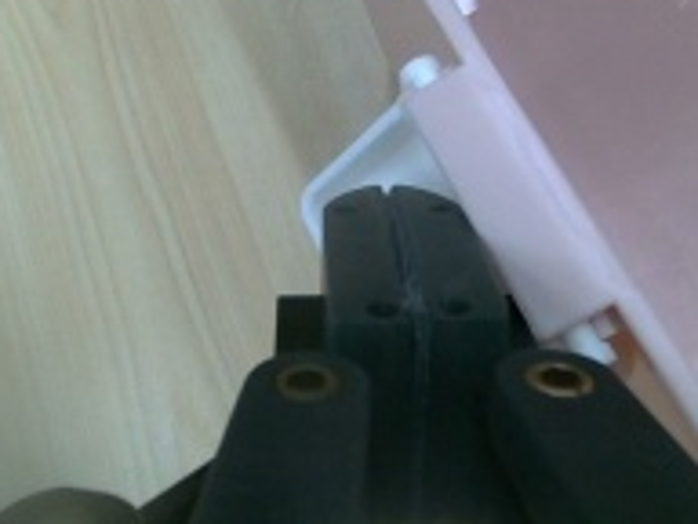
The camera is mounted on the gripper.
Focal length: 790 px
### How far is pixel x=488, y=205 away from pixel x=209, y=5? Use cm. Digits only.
18.5

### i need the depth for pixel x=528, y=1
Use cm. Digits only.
22.2

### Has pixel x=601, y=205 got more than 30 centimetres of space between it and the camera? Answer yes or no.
No.

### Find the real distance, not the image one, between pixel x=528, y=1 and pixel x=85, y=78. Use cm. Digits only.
14.2

